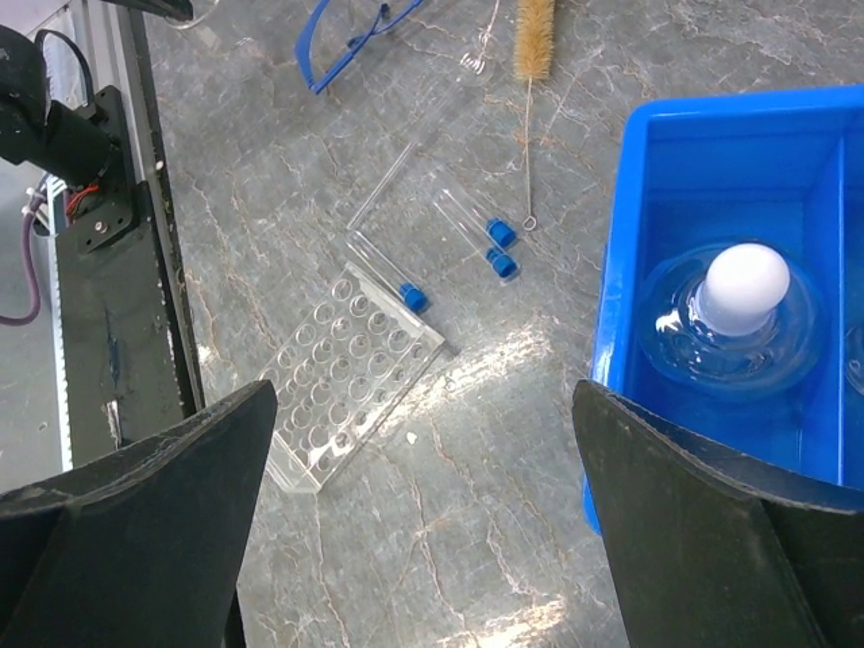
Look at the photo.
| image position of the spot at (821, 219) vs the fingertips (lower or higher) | Higher |
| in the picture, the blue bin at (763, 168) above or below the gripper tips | Above |
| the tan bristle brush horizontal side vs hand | Right |
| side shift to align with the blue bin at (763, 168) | Right 170 mm |
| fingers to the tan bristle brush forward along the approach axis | 298 mm |
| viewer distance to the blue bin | 262 mm |
